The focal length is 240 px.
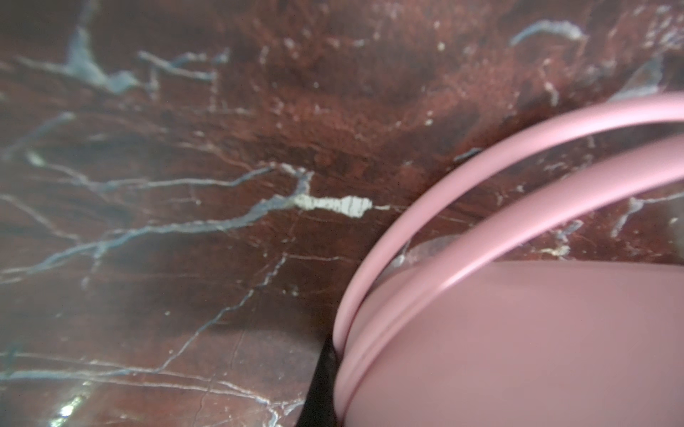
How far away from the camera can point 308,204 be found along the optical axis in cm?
6.4

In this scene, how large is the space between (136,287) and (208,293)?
19 mm

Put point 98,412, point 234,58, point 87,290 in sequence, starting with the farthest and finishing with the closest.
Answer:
point 98,412
point 87,290
point 234,58

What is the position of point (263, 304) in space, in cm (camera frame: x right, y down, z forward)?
(-2.6, 2.8, 8.0)

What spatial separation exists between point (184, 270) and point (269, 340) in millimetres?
40

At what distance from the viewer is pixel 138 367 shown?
0.282 feet

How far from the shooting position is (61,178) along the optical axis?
0.172ft

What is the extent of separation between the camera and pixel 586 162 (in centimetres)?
7.2

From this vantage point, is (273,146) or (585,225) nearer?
(273,146)

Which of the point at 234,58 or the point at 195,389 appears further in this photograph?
the point at 195,389

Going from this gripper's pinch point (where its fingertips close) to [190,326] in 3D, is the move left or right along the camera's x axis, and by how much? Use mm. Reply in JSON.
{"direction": "left", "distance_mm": 49}

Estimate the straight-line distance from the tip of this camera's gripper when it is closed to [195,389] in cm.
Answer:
6.1

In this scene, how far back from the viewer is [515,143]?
0.062 m

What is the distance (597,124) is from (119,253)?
5.03 inches

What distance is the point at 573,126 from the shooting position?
0.061 meters

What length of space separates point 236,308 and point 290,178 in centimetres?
4.7

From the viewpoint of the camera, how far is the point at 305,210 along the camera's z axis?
65mm

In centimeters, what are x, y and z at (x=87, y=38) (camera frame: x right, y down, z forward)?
(-4.5, -2.9, 4.2)

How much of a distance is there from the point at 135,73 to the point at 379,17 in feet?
0.158

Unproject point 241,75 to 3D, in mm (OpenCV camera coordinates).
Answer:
(-20, -26, 48)

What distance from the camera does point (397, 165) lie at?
63mm

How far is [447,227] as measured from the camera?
7.6 cm

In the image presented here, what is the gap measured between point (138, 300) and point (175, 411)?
65 mm

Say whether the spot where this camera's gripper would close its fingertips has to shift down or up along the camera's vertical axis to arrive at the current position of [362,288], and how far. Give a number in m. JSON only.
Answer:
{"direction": "up", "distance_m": 0.028}

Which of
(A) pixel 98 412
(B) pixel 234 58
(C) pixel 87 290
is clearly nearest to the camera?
(B) pixel 234 58

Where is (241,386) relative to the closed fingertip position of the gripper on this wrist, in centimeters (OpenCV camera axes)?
(-4.1, 1.8, 0.7)
